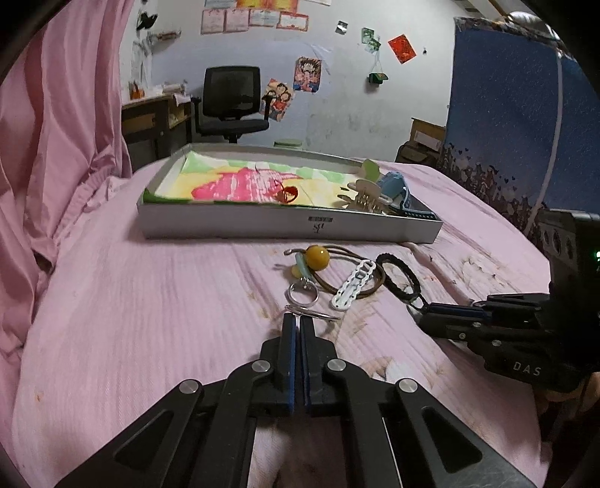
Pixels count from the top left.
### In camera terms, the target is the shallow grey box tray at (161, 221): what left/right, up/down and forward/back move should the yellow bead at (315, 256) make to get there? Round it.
left by 0.13 m, up by 0.03 m and forward by 0.01 m

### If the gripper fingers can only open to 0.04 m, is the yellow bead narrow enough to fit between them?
yes

